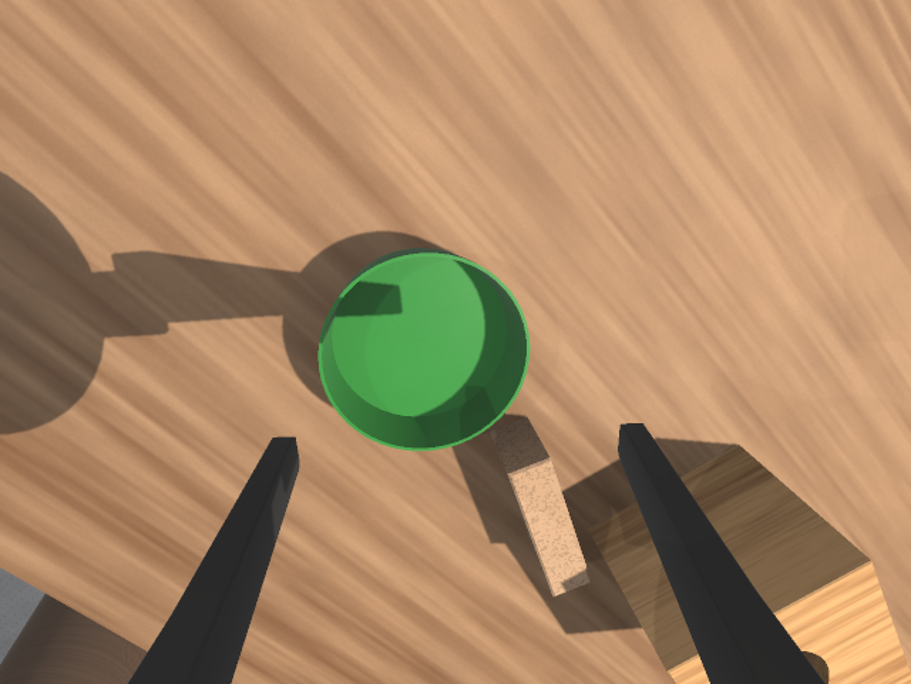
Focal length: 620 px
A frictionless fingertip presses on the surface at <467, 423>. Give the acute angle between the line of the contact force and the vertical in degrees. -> 83
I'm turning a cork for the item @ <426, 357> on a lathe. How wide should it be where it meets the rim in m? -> 0.06
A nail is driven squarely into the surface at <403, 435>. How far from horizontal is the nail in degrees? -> 8
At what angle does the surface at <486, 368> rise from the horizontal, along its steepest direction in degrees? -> 1
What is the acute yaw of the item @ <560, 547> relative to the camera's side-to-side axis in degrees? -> 71
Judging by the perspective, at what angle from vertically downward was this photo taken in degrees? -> 22
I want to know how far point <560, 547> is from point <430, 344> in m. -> 0.08
